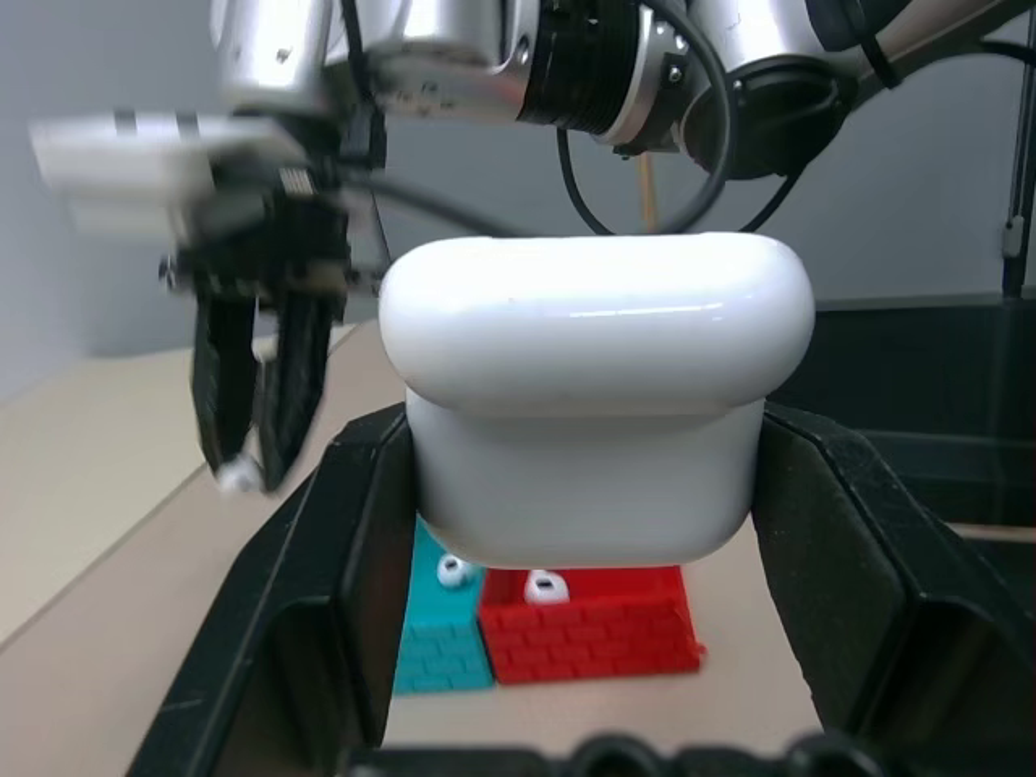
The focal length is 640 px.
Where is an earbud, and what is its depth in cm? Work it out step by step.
Pixel: (544, 586)
Edges: (525, 586), (567, 586)
Apparent span = 567 - 525 = 42 px
Real span: about 1.6 cm
Depth = focal length * real span / apparent span = 640 * 1.6 / 42 = 24.4 cm
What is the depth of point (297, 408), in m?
0.212
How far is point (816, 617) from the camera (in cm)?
7.3
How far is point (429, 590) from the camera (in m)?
0.273
